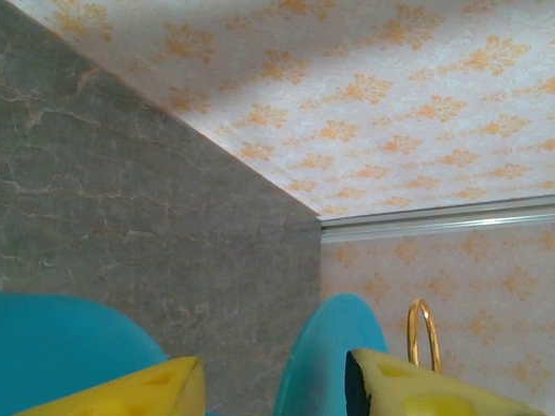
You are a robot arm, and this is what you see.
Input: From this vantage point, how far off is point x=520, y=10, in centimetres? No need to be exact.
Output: Roughly 34 cm.
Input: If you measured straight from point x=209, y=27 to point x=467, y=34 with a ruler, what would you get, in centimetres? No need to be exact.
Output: Roughly 23 cm.
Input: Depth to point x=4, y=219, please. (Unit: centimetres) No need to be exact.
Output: Roughly 33 cm.
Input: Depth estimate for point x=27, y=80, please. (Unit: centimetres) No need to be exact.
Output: Roughly 36 cm.
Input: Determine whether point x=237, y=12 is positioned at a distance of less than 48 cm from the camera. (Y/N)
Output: Y.
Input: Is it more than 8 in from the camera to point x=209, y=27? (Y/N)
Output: Y.
